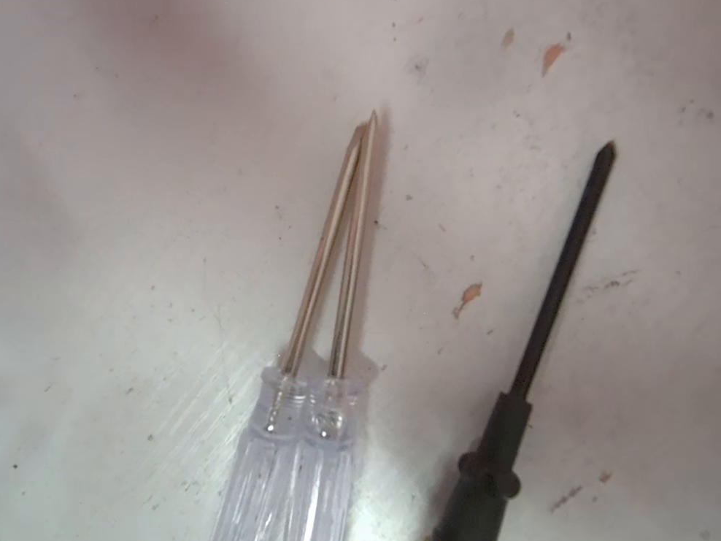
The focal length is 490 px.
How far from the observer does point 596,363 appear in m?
0.13

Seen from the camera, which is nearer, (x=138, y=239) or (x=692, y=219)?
(x=692, y=219)

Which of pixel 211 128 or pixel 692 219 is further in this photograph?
pixel 211 128

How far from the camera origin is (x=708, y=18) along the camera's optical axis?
13.5 centimetres

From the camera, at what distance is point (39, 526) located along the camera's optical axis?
162mm

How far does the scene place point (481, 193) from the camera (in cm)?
14.2

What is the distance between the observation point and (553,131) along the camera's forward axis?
0.458 ft

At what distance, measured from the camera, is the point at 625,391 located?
0.434 feet

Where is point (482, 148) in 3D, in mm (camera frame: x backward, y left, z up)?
(-143, -33, 31)

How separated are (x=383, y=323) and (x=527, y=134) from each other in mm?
62

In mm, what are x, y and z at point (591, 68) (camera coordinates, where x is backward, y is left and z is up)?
(-139, -60, 49)

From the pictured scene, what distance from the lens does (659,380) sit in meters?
0.13

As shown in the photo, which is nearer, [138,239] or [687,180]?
[687,180]

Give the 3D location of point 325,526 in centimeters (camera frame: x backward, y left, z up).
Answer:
(-14.3, 1.1, -7.3)

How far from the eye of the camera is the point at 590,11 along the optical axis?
14.0 centimetres

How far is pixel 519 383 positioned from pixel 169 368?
10.8 centimetres

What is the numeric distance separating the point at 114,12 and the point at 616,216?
16.9 centimetres

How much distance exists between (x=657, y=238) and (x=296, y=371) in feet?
0.34

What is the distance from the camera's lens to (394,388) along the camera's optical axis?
0.467ft

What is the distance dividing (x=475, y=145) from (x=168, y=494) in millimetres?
140

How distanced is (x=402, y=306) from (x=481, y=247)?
27 mm
